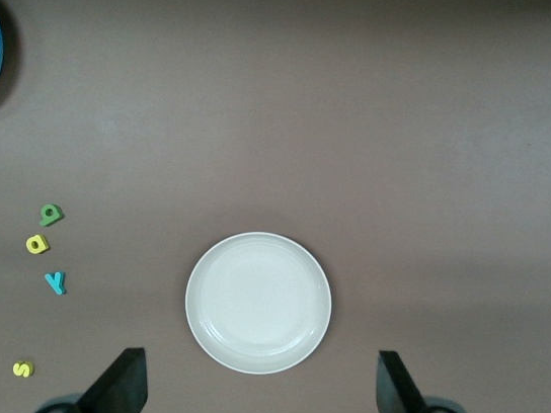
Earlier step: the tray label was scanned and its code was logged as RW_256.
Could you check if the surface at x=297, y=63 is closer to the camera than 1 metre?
yes
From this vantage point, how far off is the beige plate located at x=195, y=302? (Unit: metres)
0.544
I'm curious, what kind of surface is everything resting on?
A plain grey-brown flat surface
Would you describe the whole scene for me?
An empty, round white plate lies near the lower middle of a plain grey-brown surface. To its left are four small letter-like pieces: one green, one blue and two yellow. Two dark gripper fingers show at the bottom, and part of a blue object peeks in at the upper left edge.
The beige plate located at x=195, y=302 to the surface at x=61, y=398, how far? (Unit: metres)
0.264
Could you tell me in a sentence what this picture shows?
A round white plate and four small colourful letter-shaped pieces sit on a plain surface, with dark gripper fingers at the bottom edge.
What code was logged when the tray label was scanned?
The logged code was RW_256.
